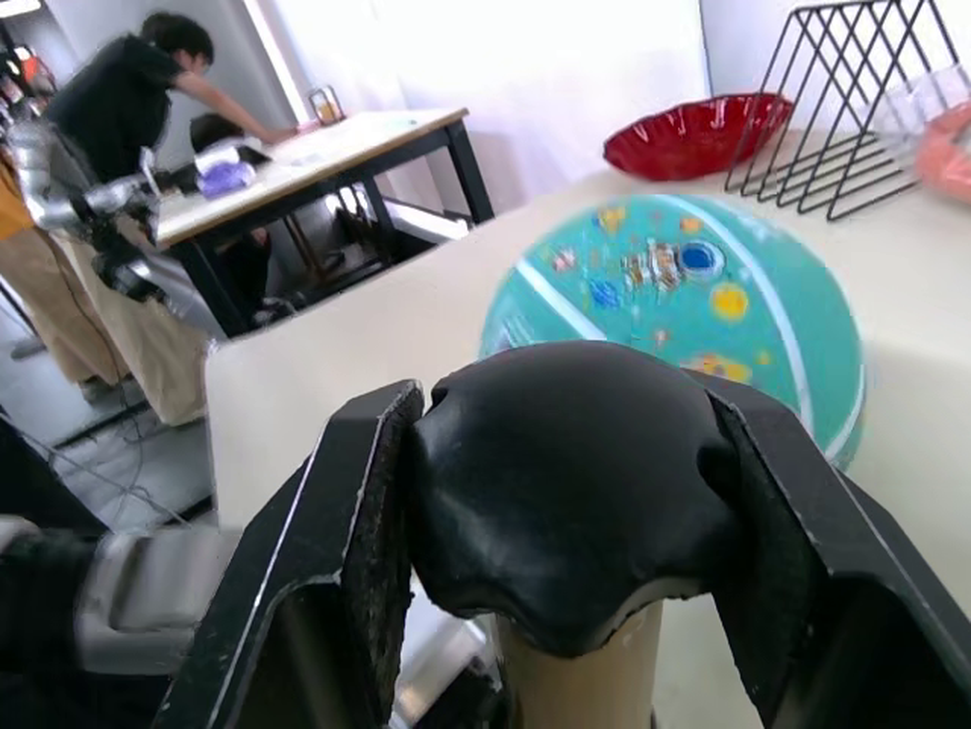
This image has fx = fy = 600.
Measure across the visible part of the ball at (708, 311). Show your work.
True size ≈ 13.4 cm
Edge pixels: (527, 255), (863, 359)
Size in pixels = √((863 − 527)² + (359 − 255)²) = 352 px
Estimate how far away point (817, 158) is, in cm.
62.3
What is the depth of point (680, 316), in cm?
20.1
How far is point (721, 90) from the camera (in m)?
0.923
